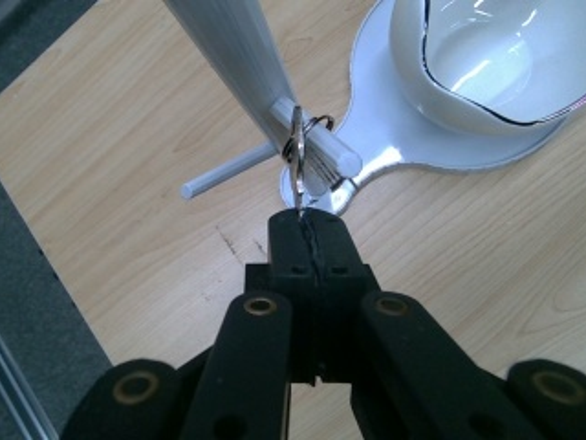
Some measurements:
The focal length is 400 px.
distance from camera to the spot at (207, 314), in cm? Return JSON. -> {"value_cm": 33.2}
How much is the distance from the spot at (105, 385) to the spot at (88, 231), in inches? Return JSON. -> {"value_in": 13.6}
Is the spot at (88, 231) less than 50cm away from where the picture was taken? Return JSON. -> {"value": true}
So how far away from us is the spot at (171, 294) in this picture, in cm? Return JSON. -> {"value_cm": 33.9}
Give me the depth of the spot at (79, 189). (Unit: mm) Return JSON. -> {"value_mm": 365}
